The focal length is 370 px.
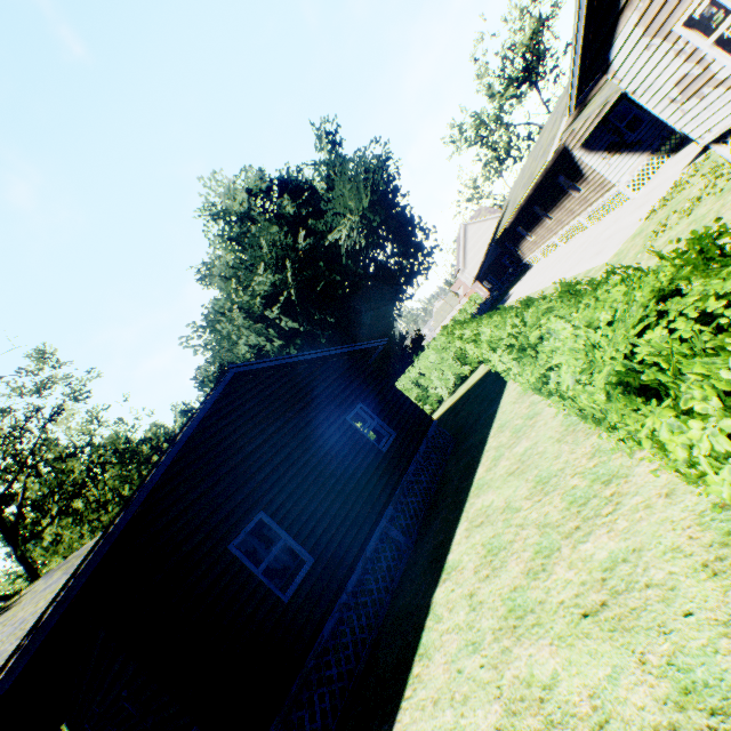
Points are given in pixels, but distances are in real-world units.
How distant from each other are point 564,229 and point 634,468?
80.5ft

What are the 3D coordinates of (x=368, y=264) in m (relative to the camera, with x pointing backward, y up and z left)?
(-36.12, 9.99, -0.28)

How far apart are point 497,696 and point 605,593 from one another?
1.71m

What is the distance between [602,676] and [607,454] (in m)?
3.10

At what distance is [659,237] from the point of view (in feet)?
35.0

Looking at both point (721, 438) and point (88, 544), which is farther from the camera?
point (88, 544)

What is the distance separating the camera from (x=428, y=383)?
21.4 meters

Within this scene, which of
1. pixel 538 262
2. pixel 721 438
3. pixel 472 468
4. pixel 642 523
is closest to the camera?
pixel 721 438

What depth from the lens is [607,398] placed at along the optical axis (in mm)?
3566

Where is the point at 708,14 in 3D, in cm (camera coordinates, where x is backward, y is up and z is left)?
(-5031, 4835, -4725)

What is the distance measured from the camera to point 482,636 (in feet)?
16.5

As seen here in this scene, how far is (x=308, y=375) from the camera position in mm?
11844

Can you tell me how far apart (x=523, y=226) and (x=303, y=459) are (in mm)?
27896

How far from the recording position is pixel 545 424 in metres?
8.16

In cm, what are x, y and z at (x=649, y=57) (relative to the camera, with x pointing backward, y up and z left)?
(-896, 755, -696)

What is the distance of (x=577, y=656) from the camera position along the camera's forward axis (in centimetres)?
369

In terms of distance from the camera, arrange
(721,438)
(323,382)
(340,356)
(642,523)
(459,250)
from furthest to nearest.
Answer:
(459,250) > (340,356) > (323,382) > (642,523) > (721,438)

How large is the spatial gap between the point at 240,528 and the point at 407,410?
713 centimetres

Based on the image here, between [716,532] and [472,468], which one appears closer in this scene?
[716,532]

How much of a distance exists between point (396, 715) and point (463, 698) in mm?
1477

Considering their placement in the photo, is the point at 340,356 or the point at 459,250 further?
the point at 459,250

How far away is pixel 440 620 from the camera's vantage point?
6137 mm

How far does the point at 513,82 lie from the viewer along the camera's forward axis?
1426 inches
